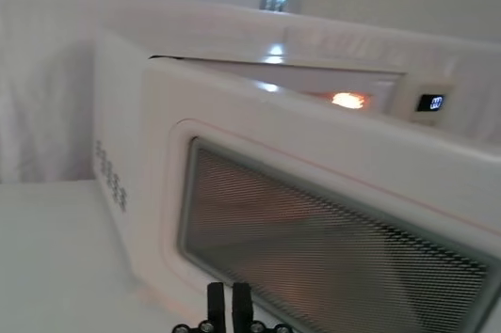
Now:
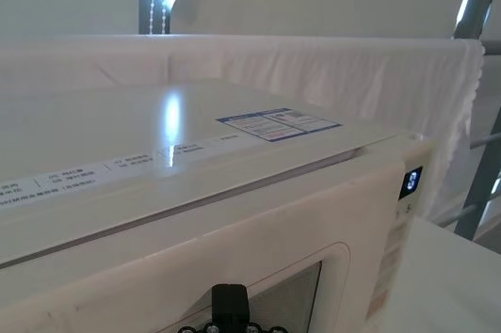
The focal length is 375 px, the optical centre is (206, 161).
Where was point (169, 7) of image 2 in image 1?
out of view
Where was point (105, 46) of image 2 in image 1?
[246, 15]
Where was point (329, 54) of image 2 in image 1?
[406, 42]
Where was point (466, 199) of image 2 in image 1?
out of view
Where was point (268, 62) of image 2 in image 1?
[355, 42]
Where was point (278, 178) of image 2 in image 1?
[352, 70]
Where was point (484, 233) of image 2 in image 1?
out of view
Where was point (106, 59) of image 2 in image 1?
[246, 23]
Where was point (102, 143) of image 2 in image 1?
[260, 51]
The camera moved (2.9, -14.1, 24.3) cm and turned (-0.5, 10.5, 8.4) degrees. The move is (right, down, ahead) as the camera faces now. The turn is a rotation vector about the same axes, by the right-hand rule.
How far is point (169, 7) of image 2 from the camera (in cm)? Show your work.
Same point in image 1: out of view, so can't triangulate
Depth ≈ 73.6 cm
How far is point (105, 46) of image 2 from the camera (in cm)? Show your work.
Same point in image 1: (246, 15)
Lens distortion: small
With the camera's turn undone = (246, 15) rotated by (0.5, -10.5, -8.4) degrees = (155, 12)
Parallax in x = 155 − 105 = 50 px
Pixels from centre = 155 − 206 = -51 px
Depth = (focal length × move right − pixels from centre × move ahead) ÷ parallax = (375 × 2.9 − (-51) × 24.3) ÷ 50 = (1087.5 − (-1239.3)) ÷ 50 = 2326.8 ÷ 50 = 46.5 cm
